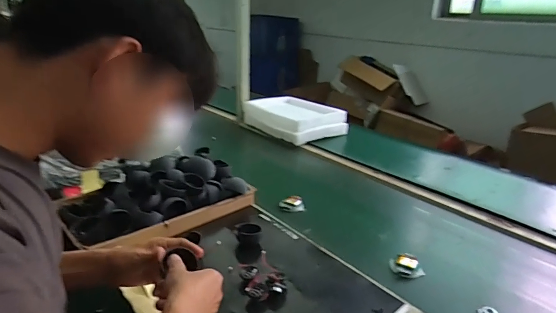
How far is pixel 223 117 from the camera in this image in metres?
1.831

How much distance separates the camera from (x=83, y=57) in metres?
0.396

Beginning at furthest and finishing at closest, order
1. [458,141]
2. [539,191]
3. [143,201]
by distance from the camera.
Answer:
[458,141] → [539,191] → [143,201]

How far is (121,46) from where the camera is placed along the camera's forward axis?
40.0 centimetres

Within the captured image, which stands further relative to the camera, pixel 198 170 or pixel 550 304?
pixel 198 170

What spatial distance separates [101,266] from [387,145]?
1.189 m

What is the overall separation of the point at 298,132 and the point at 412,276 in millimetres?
813

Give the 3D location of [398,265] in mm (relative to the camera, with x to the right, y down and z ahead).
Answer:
(246, 222, 759)

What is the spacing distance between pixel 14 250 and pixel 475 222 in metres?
0.970

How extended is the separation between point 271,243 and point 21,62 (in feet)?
1.955

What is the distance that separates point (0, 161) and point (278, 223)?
0.616 metres

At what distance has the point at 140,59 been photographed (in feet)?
1.404

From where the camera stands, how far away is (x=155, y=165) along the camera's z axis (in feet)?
3.204

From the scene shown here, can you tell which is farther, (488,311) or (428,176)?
(428,176)

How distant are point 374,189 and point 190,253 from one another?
0.652 meters

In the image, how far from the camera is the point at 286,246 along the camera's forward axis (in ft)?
2.705

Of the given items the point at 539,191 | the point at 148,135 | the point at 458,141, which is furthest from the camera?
the point at 458,141

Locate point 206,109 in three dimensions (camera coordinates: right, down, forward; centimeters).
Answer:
(-35.4, -23.5, 184.2)

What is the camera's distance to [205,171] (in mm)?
974

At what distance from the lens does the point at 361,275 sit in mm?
730

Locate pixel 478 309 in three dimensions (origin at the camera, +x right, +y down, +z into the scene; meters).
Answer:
(0.354, 0.270, 0.655)

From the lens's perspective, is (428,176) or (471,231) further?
(428,176)

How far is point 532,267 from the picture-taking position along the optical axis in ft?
2.565
